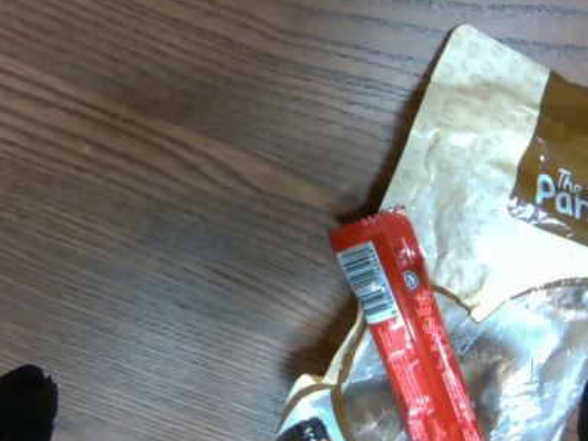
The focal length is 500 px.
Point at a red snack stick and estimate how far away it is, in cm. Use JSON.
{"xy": [375, 245], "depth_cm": 20.1}
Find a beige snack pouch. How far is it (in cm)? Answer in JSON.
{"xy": [579, 210], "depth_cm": 19.3}
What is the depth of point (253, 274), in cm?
22.7
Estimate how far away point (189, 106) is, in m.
0.206
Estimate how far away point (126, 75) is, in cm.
20.2
